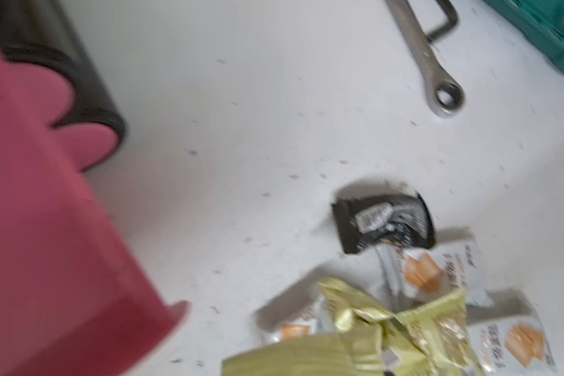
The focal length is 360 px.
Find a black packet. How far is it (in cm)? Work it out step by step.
Position in the image: (393, 219)
Edge pixels: (336, 226), (431, 219)
Span in the image = sqrt((431 - 336)**2 + (226 - 219)**2) = 95 px
Physical span ~ 7.1 cm
Distance from the camera = focal length * physical span / span in the image = 360 * 7.1 / 95 = 26.9 cm
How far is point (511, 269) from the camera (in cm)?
29.9
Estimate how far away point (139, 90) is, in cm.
27.7
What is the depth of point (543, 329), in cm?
27.5
